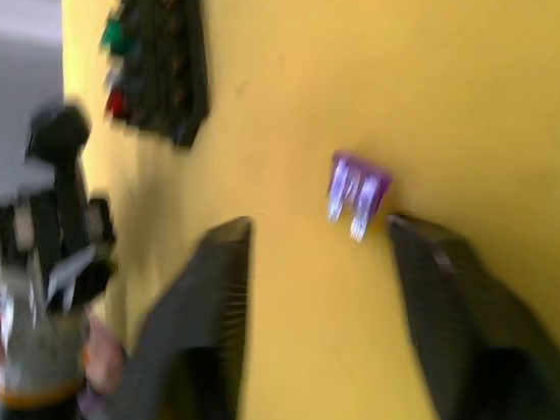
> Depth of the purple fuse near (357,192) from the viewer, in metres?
About 0.104 m.
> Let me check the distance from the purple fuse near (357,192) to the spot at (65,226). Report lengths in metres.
Roughly 0.181 m.
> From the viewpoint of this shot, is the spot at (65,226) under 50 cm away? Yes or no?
Yes.
